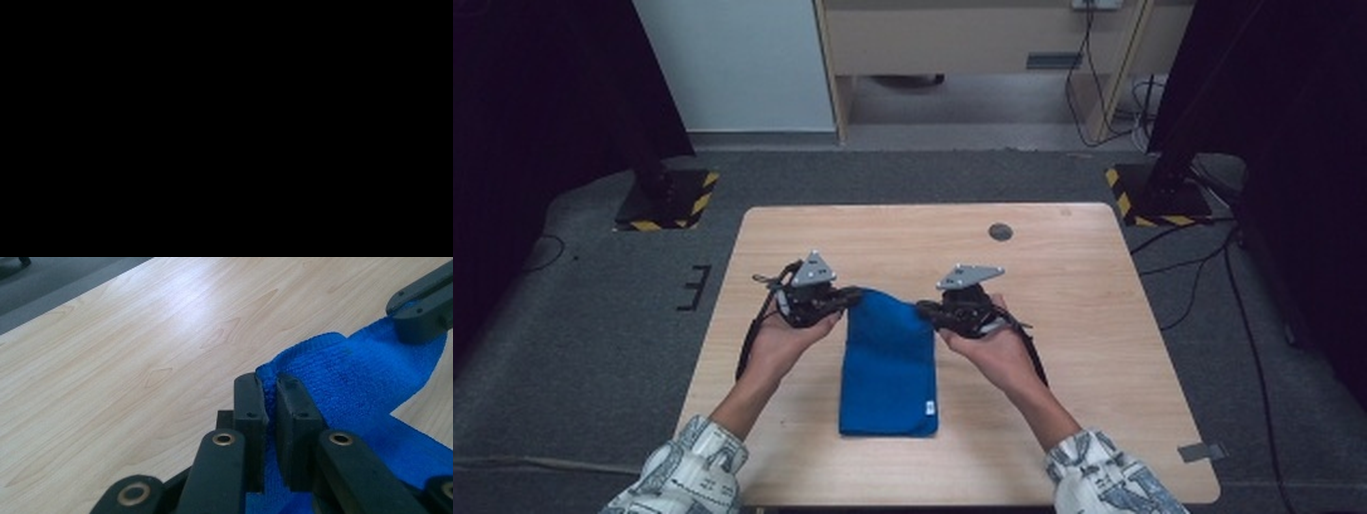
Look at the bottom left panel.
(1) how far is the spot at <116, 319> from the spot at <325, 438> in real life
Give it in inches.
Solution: 12.3
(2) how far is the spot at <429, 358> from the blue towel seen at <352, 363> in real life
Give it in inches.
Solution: 2.7
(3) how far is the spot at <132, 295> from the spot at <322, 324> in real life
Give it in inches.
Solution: 9.3
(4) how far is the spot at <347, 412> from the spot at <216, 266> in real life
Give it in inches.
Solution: 12.6
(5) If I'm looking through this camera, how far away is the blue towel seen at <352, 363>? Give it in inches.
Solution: 4.7
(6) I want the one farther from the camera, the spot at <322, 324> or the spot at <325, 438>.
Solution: spot at <322, 324>
